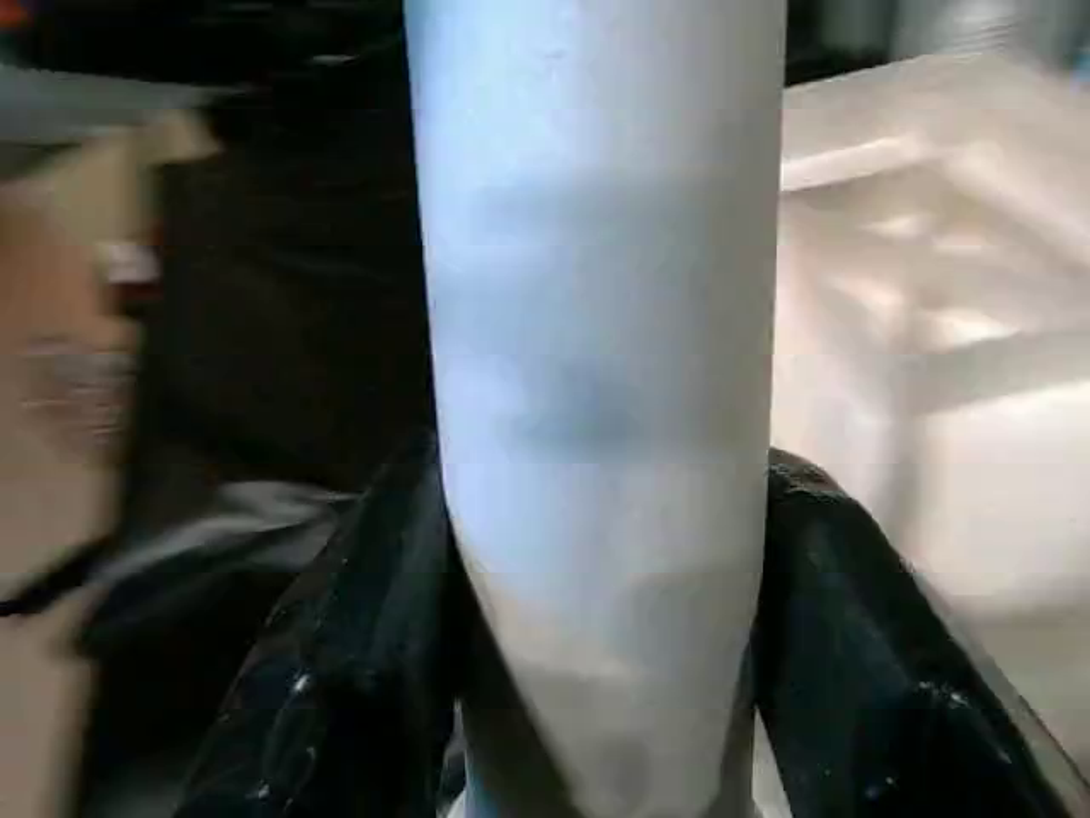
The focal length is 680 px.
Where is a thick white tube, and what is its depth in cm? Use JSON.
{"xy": [600, 137], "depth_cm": 6.6}
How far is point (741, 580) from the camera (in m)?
0.082
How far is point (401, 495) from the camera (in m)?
0.082
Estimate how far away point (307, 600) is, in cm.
6.7
